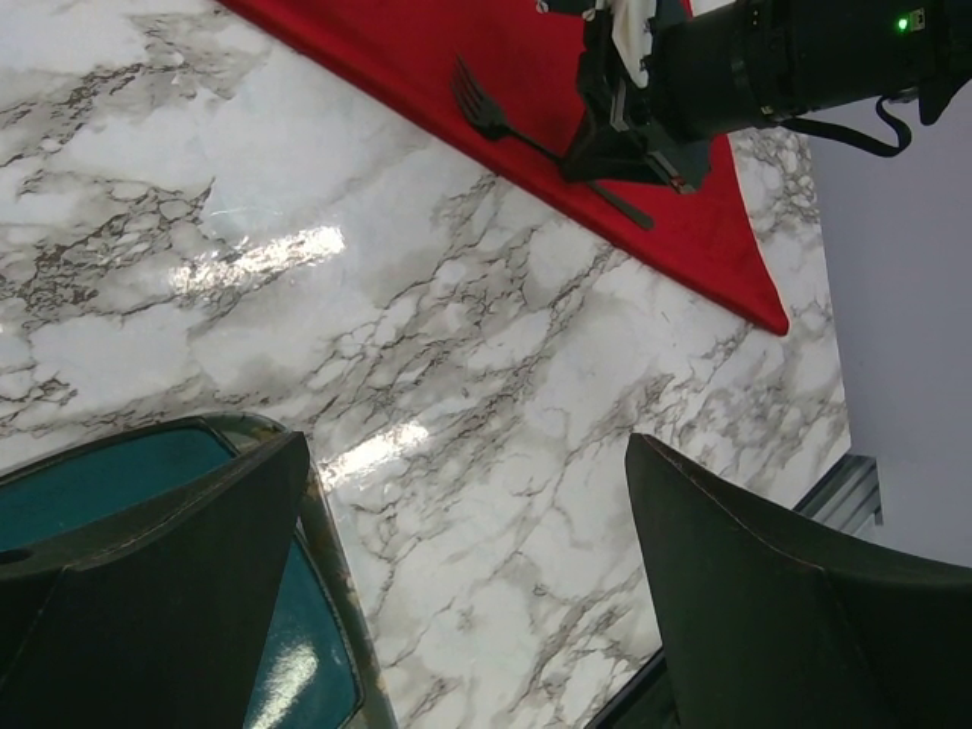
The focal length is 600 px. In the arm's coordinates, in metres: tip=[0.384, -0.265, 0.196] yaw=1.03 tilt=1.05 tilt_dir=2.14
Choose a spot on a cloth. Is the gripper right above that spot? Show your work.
Cloth: at (392, 46)
Where the gripper would land: (257, 415)
Error right in the image ≈ 0.067 m
Error up in the image ≈ 0.199 m
Image right, in the arm's axes = (cos(yaw), sin(yaw)) = (cos(1.03), sin(1.03)) = (0.515, 0.857)
Image up, in the arm's axes = (-sin(yaw), cos(yaw)) = (-0.857, 0.515)
Move = error right · image right + error up · image up = 0.067 · (0.515, 0.857) + 0.199 · (-0.857, 0.515) = (-0.136, 0.160) m
Goal = tip + move = (0.384, -0.265) + (-0.136, 0.160) = (0.248, -0.105) m
Distance to move = √((-0.136)² + 0.160²) = 0.210 m
Lined up (within 0.02 m)? 0.210 ≥ 0.02, so no
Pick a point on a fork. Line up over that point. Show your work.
Fork: at (480, 110)
Where the gripper would land: (257, 415)
Error right in the image ≈ 0.124 m
Error up in the image ≈ 0.177 m
Image right, in the arm's axes = (cos(yaw), sin(yaw)) = (cos(1.03), sin(1.03)) = (0.515, 0.857)
Image up, in the arm's axes = (-sin(yaw), cos(yaw)) = (-0.857, 0.515)
Move = error right · image right + error up · image up = 0.124 · (0.515, 0.857) + 0.177 · (-0.857, 0.515) = (-0.088, 0.197) m
Goal = tip + move = (0.384, -0.265) + (-0.088, 0.197) = (0.296, -0.068) m
Distance to move = √((-0.088)² + 0.197²) = 0.216 m
Lined up to begin with (within 0.02 m)? 0.216 ≥ 0.02, so no
